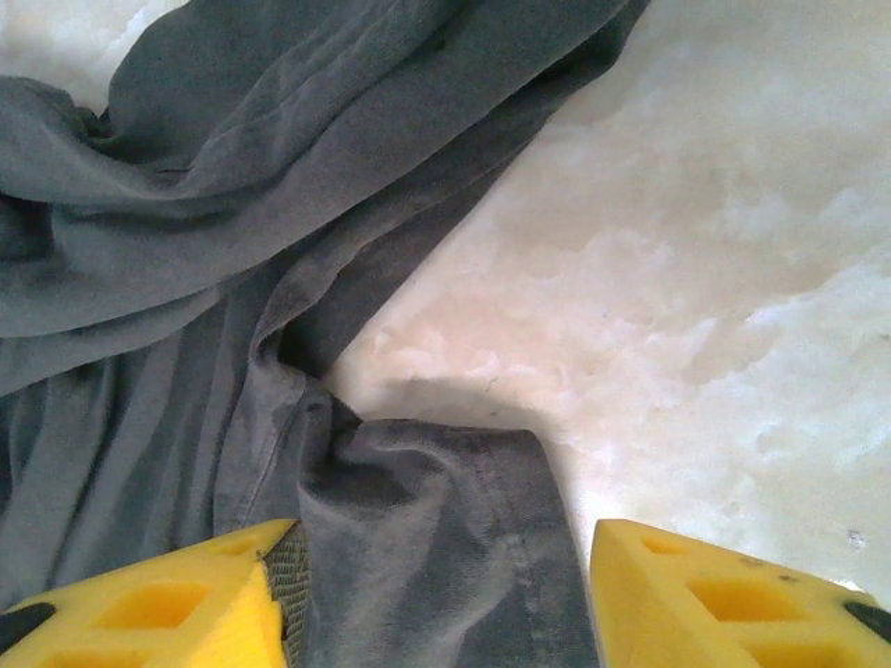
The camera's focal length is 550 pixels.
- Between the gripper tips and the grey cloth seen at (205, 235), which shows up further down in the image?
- the gripper tips
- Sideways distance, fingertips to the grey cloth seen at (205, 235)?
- 8.6 cm left
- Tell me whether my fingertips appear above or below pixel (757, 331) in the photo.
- below
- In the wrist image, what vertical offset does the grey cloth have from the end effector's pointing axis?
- 2.1 cm up
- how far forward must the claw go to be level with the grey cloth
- 12.3 cm
